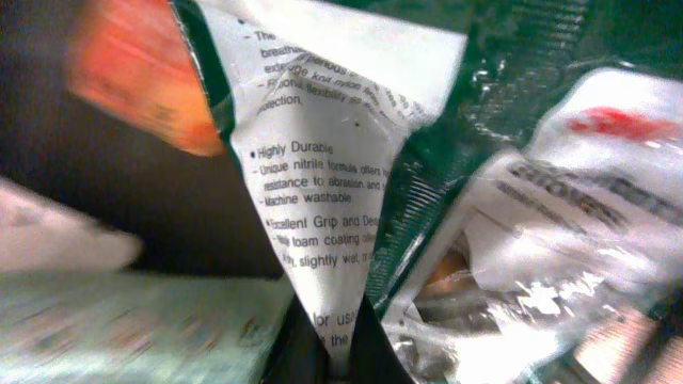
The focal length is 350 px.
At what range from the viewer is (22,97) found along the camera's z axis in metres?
0.137

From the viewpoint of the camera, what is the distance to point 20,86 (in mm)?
136

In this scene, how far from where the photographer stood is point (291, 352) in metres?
0.066

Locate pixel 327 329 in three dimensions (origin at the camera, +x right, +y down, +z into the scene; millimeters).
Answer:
(-3, 29, 73)

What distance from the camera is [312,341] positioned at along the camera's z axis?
0.231 feet

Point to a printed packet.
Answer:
(319, 192)

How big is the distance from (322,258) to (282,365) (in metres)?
0.023

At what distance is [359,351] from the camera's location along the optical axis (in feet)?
0.224

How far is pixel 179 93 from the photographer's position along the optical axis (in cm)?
11.4

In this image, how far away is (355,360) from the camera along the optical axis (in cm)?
6.7

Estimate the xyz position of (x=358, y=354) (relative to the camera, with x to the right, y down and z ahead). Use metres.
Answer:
(0.003, 0.032, 0.068)

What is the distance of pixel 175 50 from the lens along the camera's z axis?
11.0 cm

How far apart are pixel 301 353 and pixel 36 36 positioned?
0.156 meters
